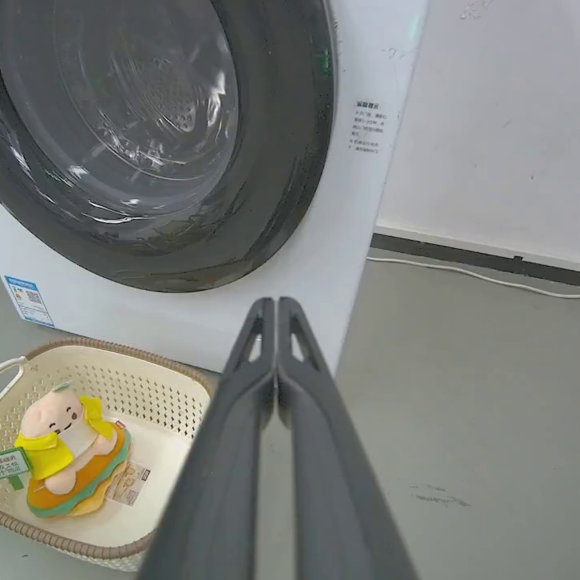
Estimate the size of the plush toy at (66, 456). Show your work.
True size: about 13.7 cm
Edge pixels: (21, 426), (109, 484)
Apparent size = sqrt((109 - 21)^2 + (484 - 426)^2) = 105 px
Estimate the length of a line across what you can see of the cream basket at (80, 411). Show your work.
True size: about 24.5 cm
Edge pixels: (28, 536), (109, 343)
Apparent size = sqrt((109 - 28)^2 + (536 - 343)^2) = 209 px
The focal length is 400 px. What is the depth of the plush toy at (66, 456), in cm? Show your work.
Depth = focal length * true size / apparent size = 400 * 13.7 / 105 = 52.2 cm
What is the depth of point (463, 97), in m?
0.793
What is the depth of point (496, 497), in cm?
57.2
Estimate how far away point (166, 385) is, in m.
0.566
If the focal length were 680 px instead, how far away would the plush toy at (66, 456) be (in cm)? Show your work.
Depth = focal length * true size / apparent size = 680 * 13.7 / 105 = 88.7 cm
